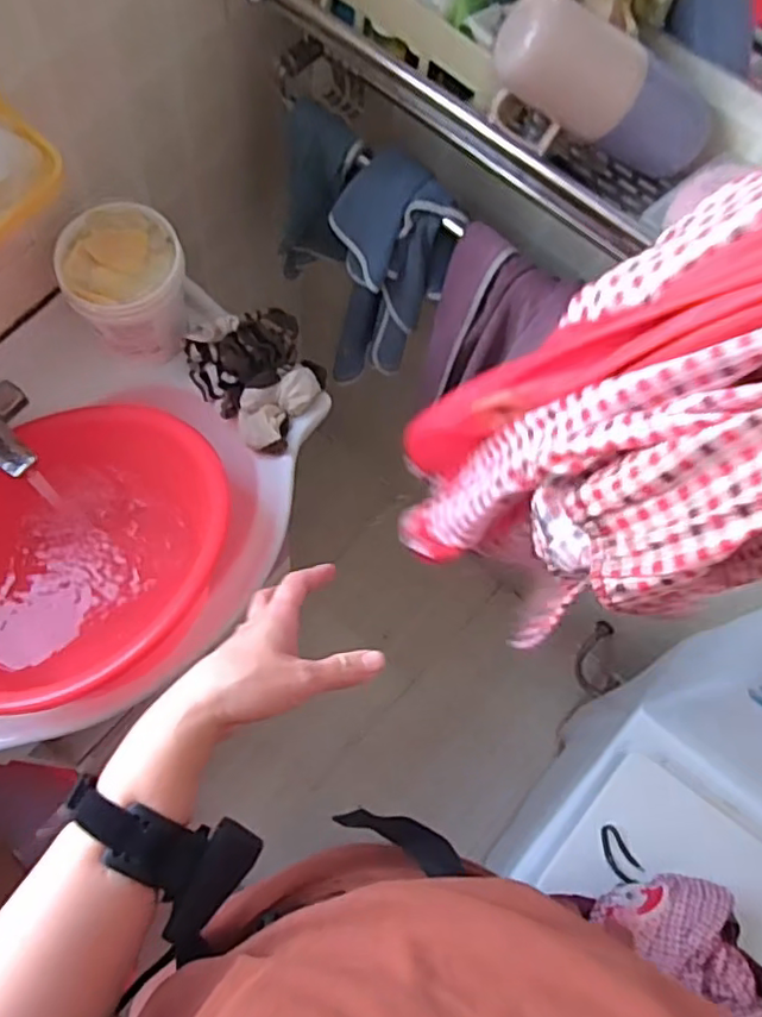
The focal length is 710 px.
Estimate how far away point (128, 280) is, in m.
0.716
